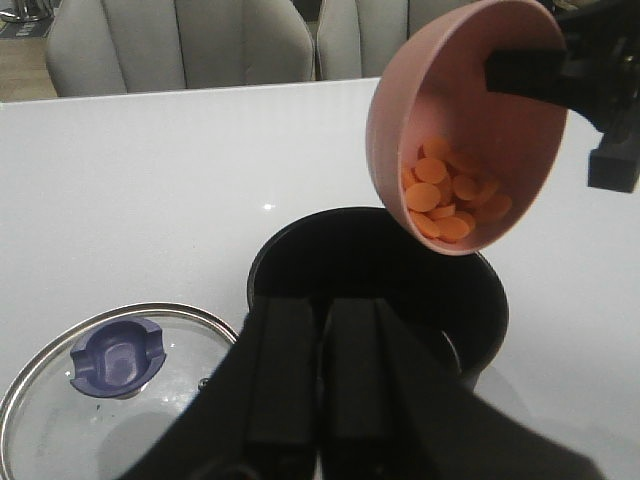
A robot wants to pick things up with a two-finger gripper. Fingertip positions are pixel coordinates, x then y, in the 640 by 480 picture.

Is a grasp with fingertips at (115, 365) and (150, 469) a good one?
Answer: No

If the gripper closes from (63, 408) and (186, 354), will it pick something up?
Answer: Yes

